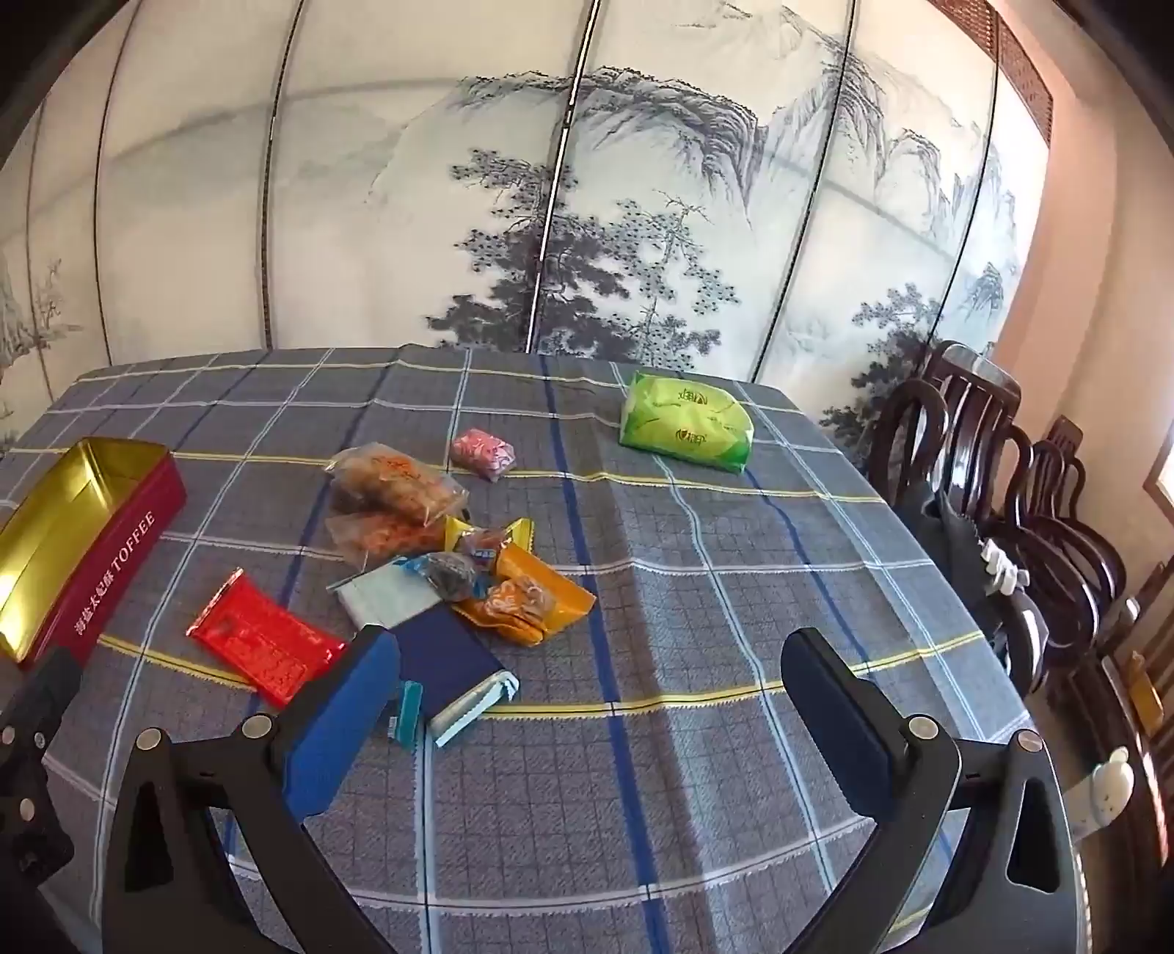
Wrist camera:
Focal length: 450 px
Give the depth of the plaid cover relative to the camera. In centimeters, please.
19.7 centimetres

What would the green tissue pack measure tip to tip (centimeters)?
13.8 centimetres

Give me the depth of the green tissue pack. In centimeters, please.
44.7 centimetres

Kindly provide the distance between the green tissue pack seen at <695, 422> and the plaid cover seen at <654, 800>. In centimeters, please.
35.1 centimetres

